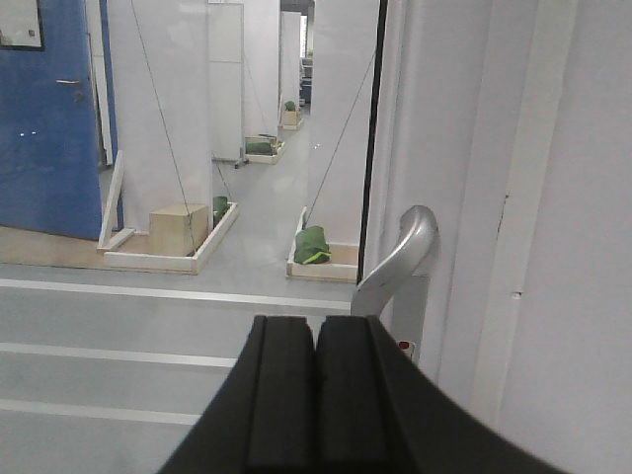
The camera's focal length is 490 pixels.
Input: How far from the camera would you say the spot at 483,282 is in inches? Just the number.
Output: 16.0
Input: depth from camera for the handle @ 400,262
Use inches. Just the number.
Output: 14.5
Input: how far away is the spot at 551,180 from the camera in this shot
Use inches. Just the number.
Output: 15.0
Input: distance from camera to the spot at 179,361 in inches? Just the number.
Output: 18.5
Input: please estimate depth for the spot at 537,60
Use inches. Just the number.
Output: 14.2
Input: which one closer to camera, the spot at 592,413 or the spot at 436,25?
Output: spot at 436,25
Input: From this vantage point, how far off is the spot at 395,182 in inches? Just the number.
Output: 15.1
Input: distance from the spot at 436,25 to the spot at 483,282 in inches? Just the number.
Output: 8.1
